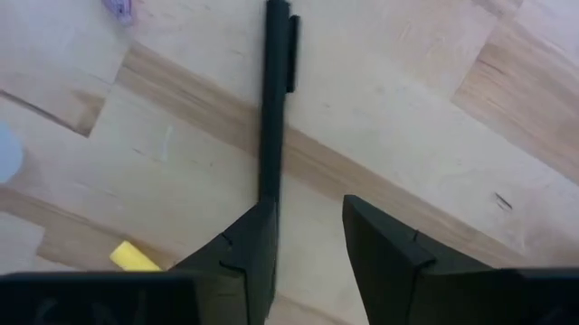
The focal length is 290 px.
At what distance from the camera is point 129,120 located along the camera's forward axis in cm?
12.2

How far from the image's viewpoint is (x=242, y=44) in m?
0.120

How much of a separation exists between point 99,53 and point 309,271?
0.131 m

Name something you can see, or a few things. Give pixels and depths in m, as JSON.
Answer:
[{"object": "black pen", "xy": [269, 184], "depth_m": 0.129}]

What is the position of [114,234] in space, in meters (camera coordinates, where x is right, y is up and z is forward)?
(-0.078, -0.032, 0.131)

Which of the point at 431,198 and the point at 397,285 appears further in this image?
the point at 431,198

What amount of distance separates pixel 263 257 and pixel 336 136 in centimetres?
7.5

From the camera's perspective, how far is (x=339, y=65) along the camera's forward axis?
0.125 m

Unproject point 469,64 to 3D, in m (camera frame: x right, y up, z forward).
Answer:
(0.081, 0.044, 0.131)

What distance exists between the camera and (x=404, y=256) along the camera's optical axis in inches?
2.55

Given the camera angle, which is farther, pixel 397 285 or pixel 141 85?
pixel 141 85

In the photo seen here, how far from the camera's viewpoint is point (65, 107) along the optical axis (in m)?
0.118

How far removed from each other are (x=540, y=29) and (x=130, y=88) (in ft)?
0.591

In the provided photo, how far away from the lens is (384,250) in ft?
0.243

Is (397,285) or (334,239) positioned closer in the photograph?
(397,285)

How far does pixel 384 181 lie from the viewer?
0.137m

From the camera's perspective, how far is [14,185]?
123 mm

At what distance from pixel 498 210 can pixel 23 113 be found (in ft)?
0.719
